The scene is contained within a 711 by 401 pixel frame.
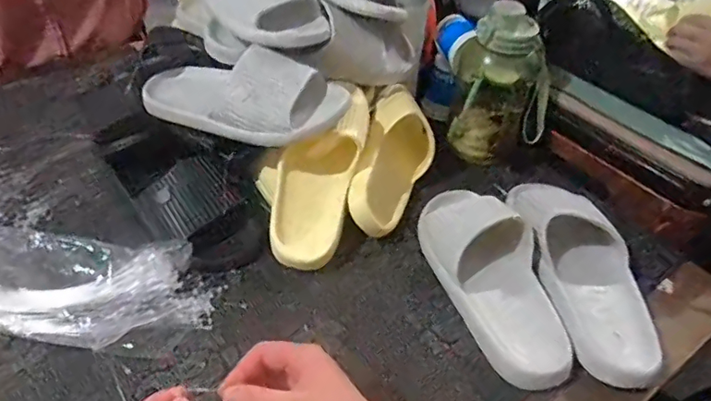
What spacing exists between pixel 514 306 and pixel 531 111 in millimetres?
319

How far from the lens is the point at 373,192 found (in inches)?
24.95

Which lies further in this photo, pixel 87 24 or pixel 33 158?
pixel 87 24

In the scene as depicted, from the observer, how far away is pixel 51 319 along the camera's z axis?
0.533 m

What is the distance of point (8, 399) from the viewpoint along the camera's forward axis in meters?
0.485

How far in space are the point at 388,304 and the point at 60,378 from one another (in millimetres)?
333

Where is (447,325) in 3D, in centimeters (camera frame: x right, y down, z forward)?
(9.8, 13.3, 55.6)

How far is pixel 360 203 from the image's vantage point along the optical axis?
2.045 feet

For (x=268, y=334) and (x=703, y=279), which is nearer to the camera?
(x=268, y=334)

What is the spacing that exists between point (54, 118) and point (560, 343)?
78.3cm

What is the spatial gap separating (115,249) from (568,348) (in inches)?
20.22

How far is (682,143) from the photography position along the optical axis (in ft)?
2.119

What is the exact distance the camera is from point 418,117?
680 millimetres

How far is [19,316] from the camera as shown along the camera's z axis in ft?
1.755

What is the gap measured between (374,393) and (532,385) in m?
0.154

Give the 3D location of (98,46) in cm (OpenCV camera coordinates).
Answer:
(-48.1, -28.7, 97.6)

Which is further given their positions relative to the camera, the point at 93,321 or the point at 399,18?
the point at 399,18

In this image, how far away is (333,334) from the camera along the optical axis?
0.557 m

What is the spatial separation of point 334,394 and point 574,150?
0.505 meters

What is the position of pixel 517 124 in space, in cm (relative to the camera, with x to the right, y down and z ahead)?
(23.5, -11.1, 75.8)

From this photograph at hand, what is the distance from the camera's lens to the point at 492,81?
713 millimetres

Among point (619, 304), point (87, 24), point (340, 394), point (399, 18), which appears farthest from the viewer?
point (87, 24)

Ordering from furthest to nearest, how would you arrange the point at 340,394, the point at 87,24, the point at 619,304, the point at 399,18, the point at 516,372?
1. the point at 87,24
2. the point at 399,18
3. the point at 619,304
4. the point at 516,372
5. the point at 340,394
